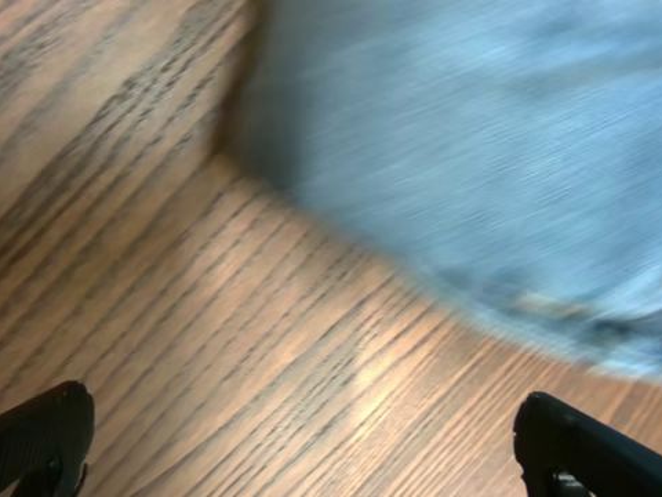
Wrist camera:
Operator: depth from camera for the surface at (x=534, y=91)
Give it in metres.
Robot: 0.175 metres
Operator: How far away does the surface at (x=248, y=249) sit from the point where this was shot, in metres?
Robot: 0.148 metres
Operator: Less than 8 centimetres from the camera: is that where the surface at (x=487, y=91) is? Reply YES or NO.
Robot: NO
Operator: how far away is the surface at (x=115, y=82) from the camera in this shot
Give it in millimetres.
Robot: 124 millimetres
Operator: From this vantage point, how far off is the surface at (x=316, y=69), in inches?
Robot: 5.8 inches
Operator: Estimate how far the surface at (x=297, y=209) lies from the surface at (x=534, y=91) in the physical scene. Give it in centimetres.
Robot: 10.3 centimetres
